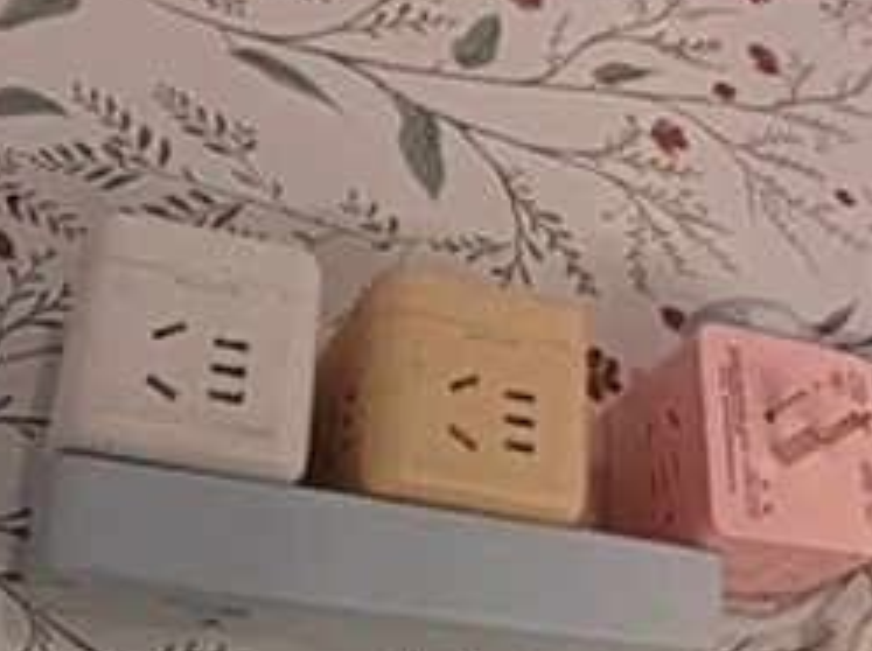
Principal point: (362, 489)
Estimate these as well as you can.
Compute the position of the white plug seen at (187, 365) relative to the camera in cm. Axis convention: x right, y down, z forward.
(-3.8, -2.7, 25.8)

